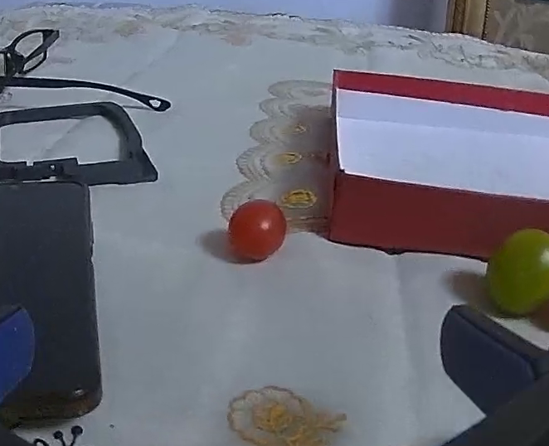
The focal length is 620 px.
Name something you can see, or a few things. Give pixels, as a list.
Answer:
- red box [546,225]

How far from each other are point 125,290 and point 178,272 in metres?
0.03

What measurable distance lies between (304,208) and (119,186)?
100mm

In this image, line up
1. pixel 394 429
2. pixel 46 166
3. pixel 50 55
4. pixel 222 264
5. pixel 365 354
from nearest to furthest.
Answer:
pixel 394 429, pixel 365 354, pixel 222 264, pixel 46 166, pixel 50 55

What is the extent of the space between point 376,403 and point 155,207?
159 millimetres

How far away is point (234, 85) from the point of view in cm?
49.9

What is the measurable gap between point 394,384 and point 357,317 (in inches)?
1.54

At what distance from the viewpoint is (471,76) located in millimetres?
591

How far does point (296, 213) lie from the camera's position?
0.31 m

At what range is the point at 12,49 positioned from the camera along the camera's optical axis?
464 mm

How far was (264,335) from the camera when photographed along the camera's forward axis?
224mm

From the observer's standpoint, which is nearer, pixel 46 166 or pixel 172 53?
pixel 46 166

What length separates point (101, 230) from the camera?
0.916 feet

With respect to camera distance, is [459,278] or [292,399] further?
[459,278]

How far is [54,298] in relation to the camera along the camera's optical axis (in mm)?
216

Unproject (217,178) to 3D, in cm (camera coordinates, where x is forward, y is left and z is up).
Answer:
(34.2, 3.1, 2.5)

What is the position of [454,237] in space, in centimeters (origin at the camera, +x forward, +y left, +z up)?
(27.7, -8.3, -0.8)

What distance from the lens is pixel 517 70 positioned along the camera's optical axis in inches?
25.57
